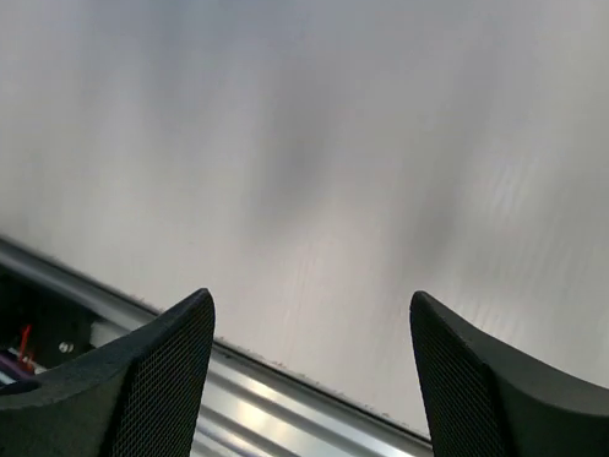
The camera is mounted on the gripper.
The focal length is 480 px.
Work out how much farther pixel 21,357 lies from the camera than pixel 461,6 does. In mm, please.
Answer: Approximately 160 mm
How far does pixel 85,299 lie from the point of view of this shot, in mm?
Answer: Approximately 405 mm
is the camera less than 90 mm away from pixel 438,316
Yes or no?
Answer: No
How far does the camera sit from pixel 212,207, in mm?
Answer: Approximately 353 mm
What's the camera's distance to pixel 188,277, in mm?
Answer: Approximately 366 mm
